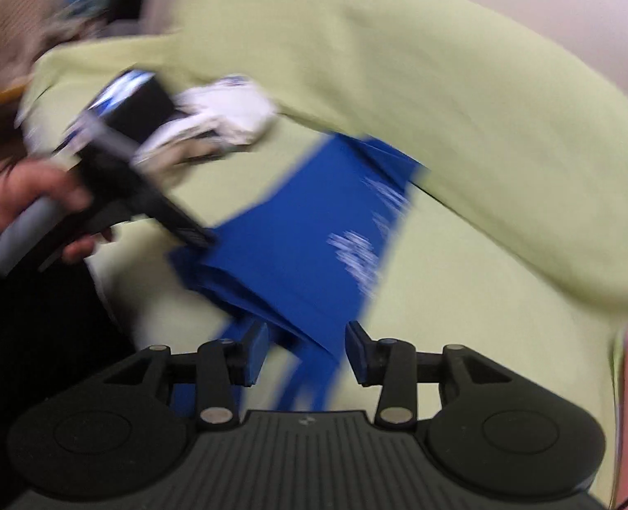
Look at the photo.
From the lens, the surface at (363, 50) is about 0.544 m away.
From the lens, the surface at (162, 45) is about 0.848 m away.
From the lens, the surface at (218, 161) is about 0.498 m away.
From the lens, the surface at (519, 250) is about 0.495 m away.
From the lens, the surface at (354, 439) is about 0.048 m away.
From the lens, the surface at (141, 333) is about 0.249 m away.
